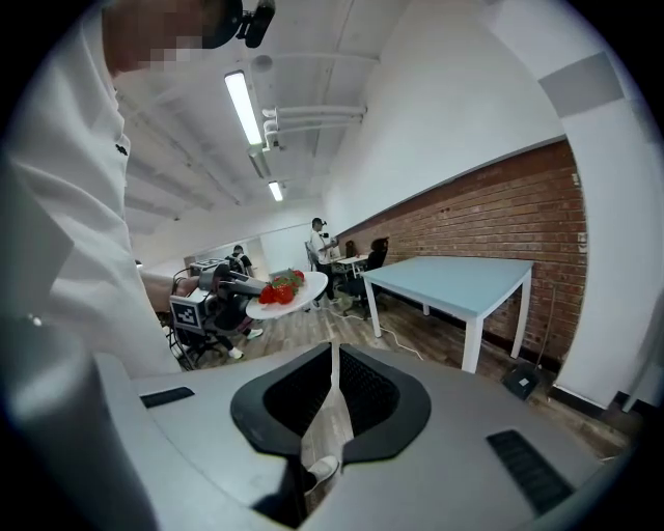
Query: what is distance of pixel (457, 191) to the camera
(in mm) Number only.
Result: 1048
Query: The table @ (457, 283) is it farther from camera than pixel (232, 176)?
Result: nope
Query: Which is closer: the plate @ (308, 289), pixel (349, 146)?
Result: plate @ (308, 289)
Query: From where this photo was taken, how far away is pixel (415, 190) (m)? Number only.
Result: 1.353
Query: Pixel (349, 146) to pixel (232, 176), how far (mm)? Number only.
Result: 2684
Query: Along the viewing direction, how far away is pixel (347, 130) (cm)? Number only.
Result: 213.9
